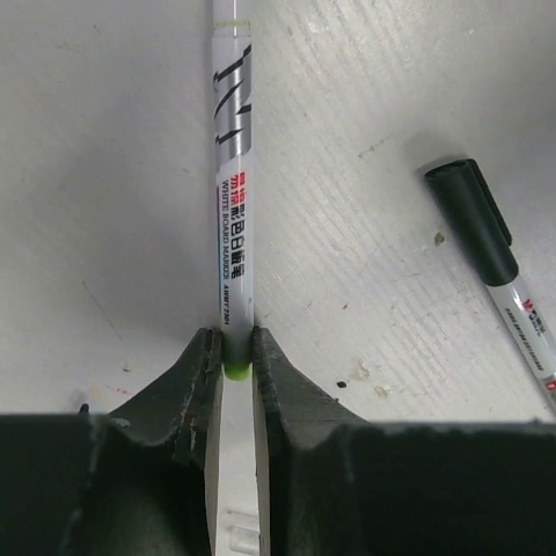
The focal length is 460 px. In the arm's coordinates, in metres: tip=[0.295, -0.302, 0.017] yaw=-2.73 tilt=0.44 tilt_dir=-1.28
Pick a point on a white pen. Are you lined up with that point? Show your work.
White pen: at (231, 43)
Spot straight below the gripper: (238, 337)
Gap right in the image: about -0.002 m
Gap up in the image: about 0.086 m
Image right, in the arm's axes = (cos(yaw), sin(yaw)) = (cos(-2.73), sin(-2.73)) = (-0.916, -0.400)
Image up, in the arm's axes = (-sin(yaw), cos(yaw)) = (0.400, -0.916)
Move = gap right * image right + gap up * image up = -0.002 * (-0.916, -0.400) + 0.086 * (0.400, -0.916) = (0.036, -0.078) m
Goal = tip + move = (0.295, -0.302) + (0.036, -0.078) = (0.331, -0.380) m
Distance to move = sqrt(0.036^2 + (-0.078)^2) = 0.086 m
Lined up (within 0.02 m)? 0.086 >= 0.02, so no
